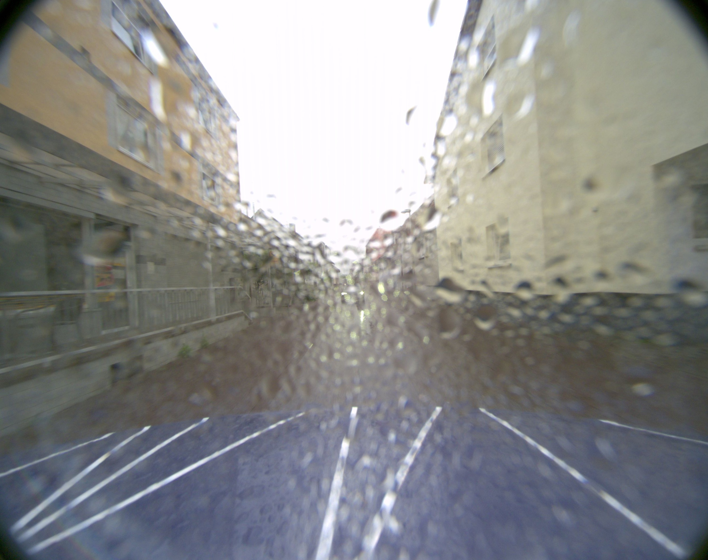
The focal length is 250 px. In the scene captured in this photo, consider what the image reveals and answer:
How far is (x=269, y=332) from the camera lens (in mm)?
8451

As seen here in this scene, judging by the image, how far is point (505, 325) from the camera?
284 inches

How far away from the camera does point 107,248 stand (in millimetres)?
5464

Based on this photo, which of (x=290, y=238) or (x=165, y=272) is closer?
(x=165, y=272)

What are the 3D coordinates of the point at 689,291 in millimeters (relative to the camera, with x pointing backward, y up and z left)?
(-4255, -150, -5715)

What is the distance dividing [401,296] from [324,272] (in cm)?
2446

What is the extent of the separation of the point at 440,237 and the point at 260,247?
8.18 metres

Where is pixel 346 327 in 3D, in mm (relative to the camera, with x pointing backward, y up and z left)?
(-8960, -1596, 319)

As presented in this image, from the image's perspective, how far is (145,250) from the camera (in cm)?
632

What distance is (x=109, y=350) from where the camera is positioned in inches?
177

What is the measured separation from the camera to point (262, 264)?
11.7 meters

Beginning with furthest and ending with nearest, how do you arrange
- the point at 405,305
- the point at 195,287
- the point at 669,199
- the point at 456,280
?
the point at 405,305, the point at 456,280, the point at 195,287, the point at 669,199

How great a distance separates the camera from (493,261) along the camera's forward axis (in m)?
7.66

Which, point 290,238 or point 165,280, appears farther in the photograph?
point 290,238

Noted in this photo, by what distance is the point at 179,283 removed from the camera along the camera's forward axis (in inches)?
300

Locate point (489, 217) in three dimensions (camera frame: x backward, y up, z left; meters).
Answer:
(-7.42, 1.95, -4.00)

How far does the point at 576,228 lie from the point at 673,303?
197cm

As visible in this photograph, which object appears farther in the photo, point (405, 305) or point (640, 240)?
point (405, 305)

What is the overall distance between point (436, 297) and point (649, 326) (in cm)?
1011

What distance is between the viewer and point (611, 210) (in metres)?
5.01

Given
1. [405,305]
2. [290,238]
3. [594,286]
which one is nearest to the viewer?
[594,286]

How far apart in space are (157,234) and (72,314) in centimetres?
320

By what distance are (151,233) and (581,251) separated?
10246 mm
